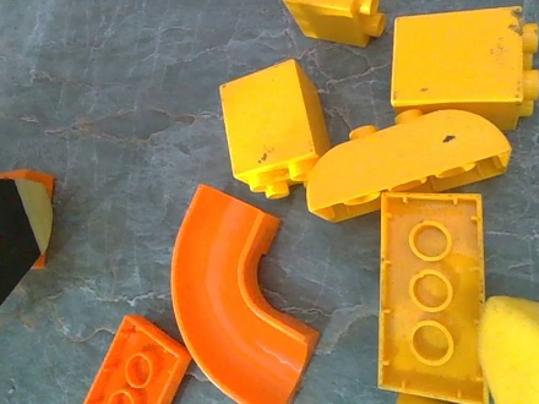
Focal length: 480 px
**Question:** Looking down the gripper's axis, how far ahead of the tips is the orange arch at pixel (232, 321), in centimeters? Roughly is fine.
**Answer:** Approximately 6 centimeters.

